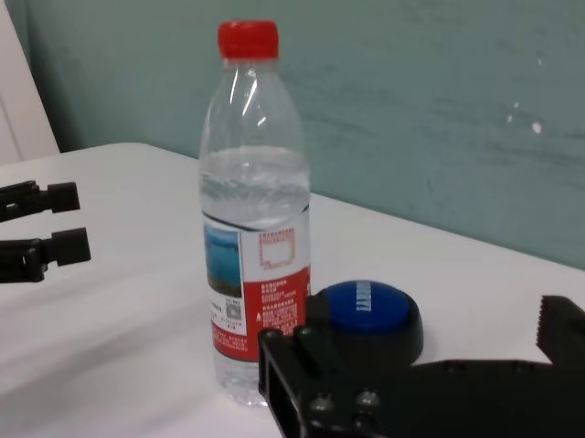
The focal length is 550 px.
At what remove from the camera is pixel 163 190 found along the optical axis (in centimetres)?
75.5

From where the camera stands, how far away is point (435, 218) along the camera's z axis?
616 millimetres

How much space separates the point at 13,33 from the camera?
1074 mm

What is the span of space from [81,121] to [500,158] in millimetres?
908

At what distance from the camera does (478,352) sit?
39.9 centimetres

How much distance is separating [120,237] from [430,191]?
34.3cm

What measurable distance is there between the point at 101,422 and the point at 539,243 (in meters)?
0.419

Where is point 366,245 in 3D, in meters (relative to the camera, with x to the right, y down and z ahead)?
(0.069, 0.019, 0.576)

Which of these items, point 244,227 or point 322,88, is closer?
point 244,227

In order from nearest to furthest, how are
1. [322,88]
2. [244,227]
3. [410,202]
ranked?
[244,227]
[410,202]
[322,88]

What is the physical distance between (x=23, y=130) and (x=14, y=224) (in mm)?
504

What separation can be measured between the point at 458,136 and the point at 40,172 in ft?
2.030

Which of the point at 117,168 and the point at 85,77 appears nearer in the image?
the point at 117,168

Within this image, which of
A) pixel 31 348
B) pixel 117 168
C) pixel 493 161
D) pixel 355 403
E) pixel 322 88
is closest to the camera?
pixel 355 403

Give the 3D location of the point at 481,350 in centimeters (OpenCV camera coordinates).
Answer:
(13.0, 9.0, 40.2)

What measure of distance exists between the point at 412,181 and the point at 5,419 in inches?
17.67

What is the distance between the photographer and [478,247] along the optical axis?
0.566m

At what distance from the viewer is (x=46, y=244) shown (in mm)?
301

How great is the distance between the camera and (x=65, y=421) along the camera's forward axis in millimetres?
340

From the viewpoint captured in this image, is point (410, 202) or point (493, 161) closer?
point (493, 161)

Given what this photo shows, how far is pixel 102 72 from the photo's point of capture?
1.038 m

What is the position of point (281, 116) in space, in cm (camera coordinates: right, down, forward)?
(-1.1, -6.0, 30.0)

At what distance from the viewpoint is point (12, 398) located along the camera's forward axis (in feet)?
1.184
